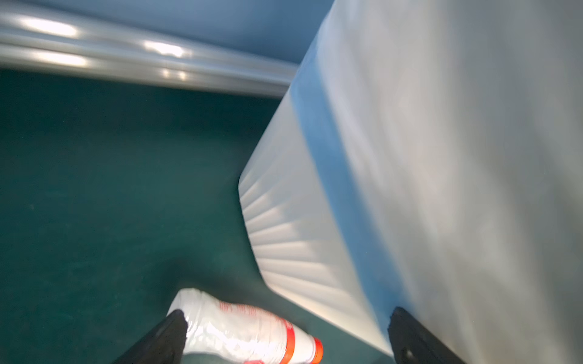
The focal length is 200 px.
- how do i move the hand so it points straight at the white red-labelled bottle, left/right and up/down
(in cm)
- left 4.8 cm, then down 13.3 cm
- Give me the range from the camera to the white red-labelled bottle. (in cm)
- about 22.0 cm
